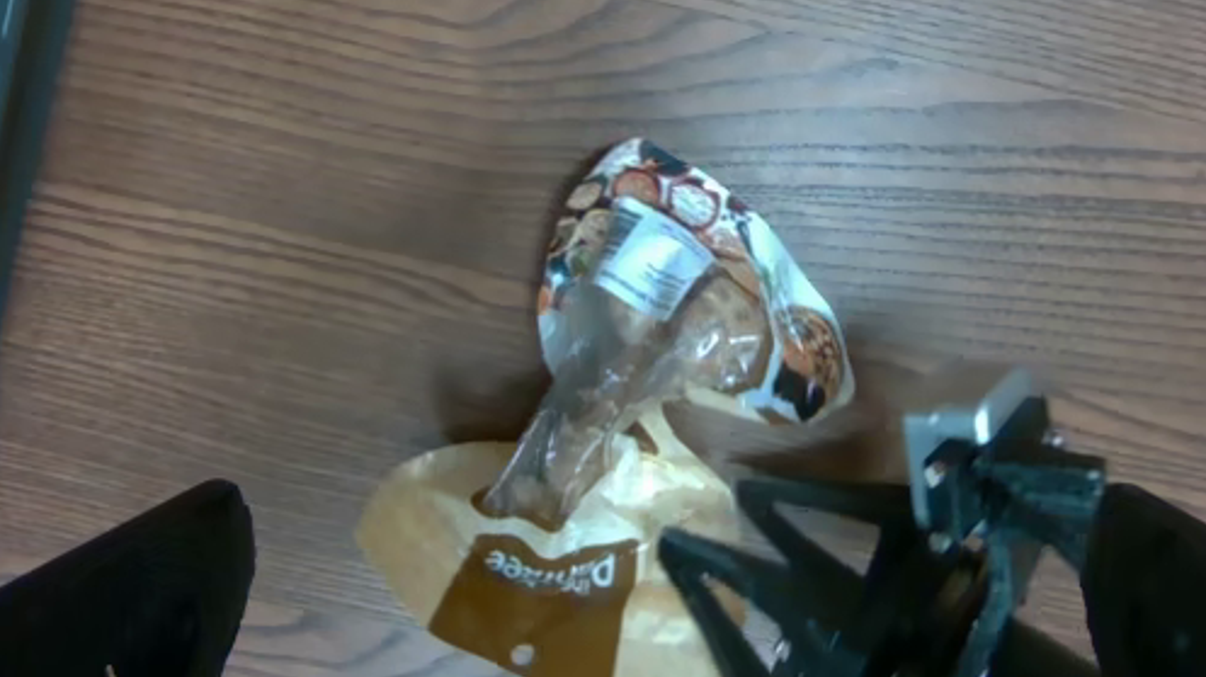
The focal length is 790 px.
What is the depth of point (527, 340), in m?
0.33
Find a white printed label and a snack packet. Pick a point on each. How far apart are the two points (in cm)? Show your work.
White printed label: pixel (656, 258), depth ≈ 28.8 cm
Snack packet: pixel (510, 530), depth ≈ 28.5 cm
Difference across the image ≈ 11.2 cm
Depth difference = 28.8 − 28.5 = 0.3 cm
Total distance = √(difference across the image² + depth difference²) = √(11.2² + 0.3²) = 11.2 cm
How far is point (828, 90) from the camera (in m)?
0.33
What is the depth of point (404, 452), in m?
0.34
